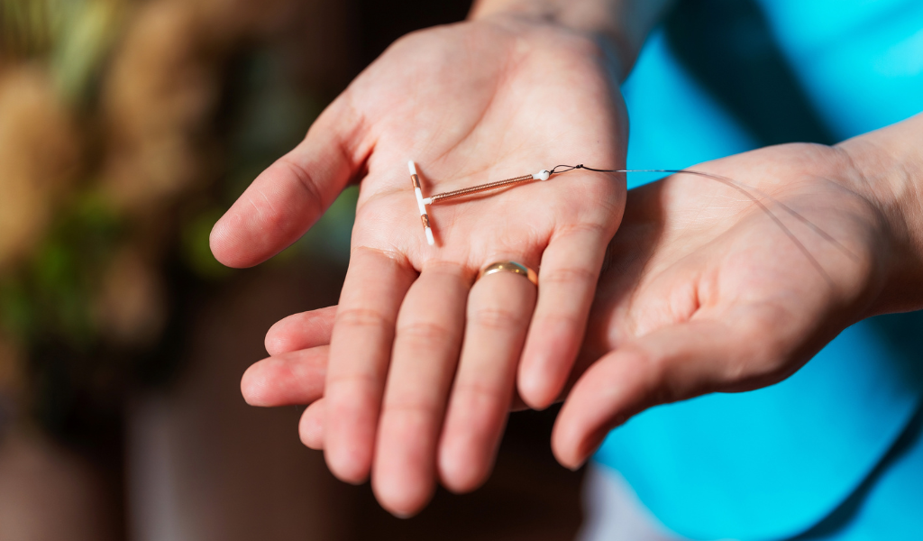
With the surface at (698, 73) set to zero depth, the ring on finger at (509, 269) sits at -0.113m.
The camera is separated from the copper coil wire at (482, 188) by 0.275m.
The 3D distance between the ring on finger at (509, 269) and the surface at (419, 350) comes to 0.040m.
